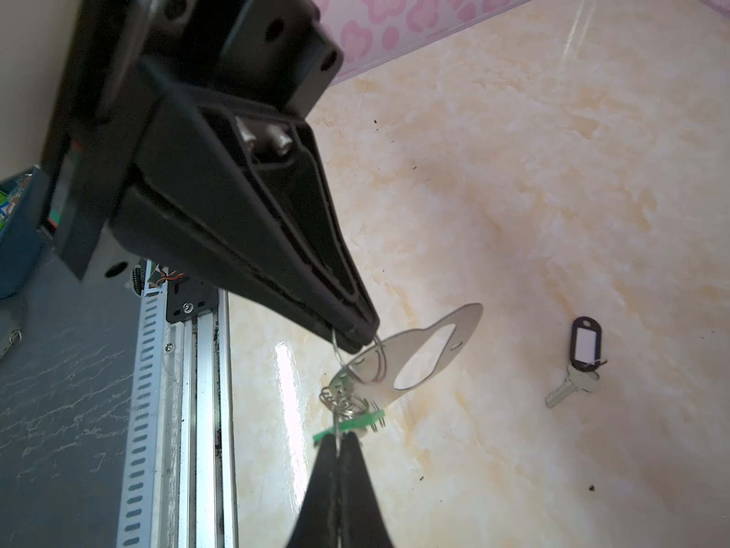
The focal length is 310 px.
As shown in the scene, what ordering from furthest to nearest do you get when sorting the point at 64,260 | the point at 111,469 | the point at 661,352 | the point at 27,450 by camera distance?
the point at 27,450
the point at 111,469
the point at 661,352
the point at 64,260

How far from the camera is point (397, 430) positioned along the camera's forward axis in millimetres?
291

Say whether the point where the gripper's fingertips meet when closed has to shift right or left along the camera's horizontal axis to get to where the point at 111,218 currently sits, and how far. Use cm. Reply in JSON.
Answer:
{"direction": "left", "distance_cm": 6.0}

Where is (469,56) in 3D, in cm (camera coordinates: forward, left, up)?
(49.5, -15.9, 31.6)

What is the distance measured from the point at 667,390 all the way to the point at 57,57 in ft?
1.316

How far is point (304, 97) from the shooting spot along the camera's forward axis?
0.109m

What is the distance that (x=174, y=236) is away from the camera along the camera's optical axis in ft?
0.259

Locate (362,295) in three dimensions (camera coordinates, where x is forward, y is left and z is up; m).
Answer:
(0.110, 0.001, -0.007)

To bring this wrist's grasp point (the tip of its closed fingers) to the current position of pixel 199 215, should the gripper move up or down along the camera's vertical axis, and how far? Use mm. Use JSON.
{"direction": "up", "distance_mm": 65}

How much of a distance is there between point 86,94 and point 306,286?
0.071m

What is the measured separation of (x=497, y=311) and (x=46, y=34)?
13.36 inches

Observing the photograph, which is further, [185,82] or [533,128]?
[533,128]

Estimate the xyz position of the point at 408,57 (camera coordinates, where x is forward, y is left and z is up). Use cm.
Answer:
(52.4, -7.0, 33.9)

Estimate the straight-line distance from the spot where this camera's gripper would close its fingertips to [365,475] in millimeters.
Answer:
21

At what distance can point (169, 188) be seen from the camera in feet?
0.236

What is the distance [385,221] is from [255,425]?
26.6 centimetres

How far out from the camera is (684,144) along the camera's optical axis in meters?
0.365

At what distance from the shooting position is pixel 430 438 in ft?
0.931

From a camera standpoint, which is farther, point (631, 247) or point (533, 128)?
point (533, 128)

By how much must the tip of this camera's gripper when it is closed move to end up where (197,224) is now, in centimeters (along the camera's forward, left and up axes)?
(-1.4, 3.6, 6.3)

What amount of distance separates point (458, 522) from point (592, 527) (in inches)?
3.73

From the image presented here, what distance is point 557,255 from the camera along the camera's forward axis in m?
0.336

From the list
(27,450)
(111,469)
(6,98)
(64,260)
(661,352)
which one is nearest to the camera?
(6,98)

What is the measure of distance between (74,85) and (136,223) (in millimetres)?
33

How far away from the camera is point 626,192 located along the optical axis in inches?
13.88

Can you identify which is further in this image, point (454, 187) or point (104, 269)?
point (454, 187)

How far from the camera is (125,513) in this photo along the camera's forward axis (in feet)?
0.968
